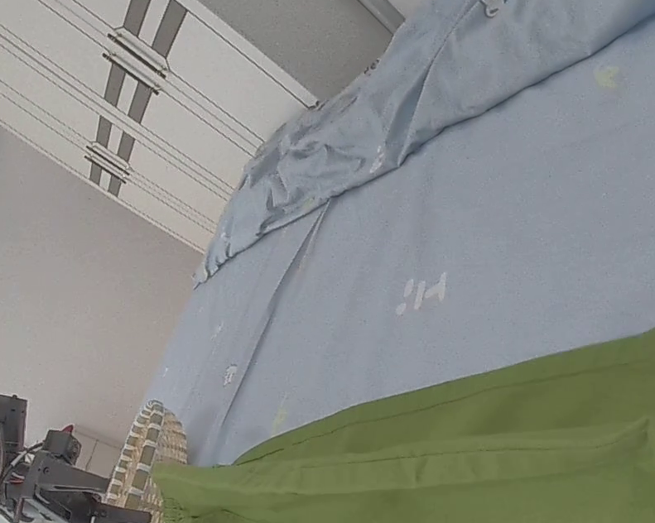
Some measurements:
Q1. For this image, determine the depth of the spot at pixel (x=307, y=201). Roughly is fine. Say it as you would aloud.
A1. seven hundred forty millimetres

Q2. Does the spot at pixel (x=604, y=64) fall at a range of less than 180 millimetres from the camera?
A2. no

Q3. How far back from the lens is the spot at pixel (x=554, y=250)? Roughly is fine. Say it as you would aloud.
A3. two hundred thirty-two millimetres

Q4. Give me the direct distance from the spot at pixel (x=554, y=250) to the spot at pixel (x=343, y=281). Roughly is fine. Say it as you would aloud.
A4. two hundred sixty-one millimetres

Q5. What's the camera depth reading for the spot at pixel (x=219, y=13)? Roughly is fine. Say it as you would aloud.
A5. one thousand one hundred ninety-one millimetres

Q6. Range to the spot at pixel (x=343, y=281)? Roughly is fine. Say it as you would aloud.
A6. four hundred sixty-three millimetres

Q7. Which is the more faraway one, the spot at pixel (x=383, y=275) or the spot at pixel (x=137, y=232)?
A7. the spot at pixel (x=137, y=232)

